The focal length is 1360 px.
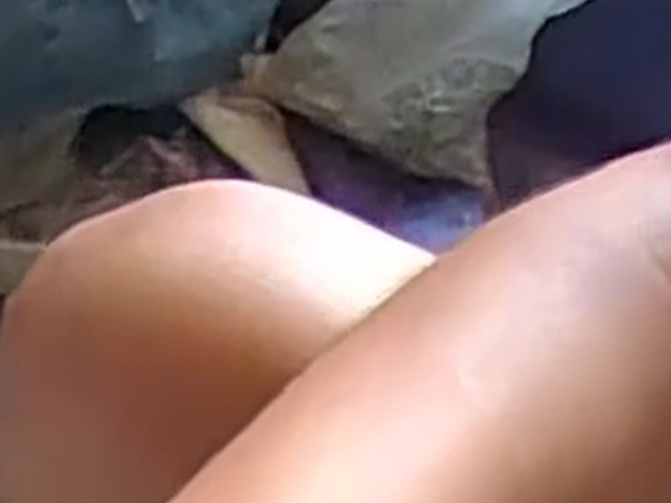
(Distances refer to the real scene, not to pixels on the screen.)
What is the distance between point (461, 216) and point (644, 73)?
16.2 centimetres

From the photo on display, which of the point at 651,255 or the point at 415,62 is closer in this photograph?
the point at 651,255

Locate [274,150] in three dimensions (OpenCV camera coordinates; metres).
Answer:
(-0.037, -0.061, 0.823)

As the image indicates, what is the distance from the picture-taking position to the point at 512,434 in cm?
24.5

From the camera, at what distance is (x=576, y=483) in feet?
0.830

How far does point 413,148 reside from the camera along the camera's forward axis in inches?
32.82

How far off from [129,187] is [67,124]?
0.200 ft

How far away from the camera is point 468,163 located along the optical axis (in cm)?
85.6

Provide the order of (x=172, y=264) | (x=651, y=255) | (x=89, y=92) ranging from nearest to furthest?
(x=651, y=255), (x=172, y=264), (x=89, y=92)

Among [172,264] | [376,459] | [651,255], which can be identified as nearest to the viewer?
[376,459]

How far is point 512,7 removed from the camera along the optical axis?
0.755 m

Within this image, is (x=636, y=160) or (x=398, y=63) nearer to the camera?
(x=636, y=160)

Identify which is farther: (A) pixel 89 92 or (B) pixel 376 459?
(A) pixel 89 92

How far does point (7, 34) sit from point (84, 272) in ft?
1.433

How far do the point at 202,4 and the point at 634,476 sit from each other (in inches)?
21.82

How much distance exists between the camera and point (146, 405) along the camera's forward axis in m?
0.327

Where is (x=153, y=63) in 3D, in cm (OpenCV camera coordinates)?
(-10.2, -10.6, 76.1)

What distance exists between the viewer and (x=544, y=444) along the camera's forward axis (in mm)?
248

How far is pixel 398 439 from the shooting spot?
24.1 centimetres

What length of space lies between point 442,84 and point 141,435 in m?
0.521

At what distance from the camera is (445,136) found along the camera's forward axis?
0.843m

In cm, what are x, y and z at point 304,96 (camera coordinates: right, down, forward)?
(-1.8, -9.3, 81.5)
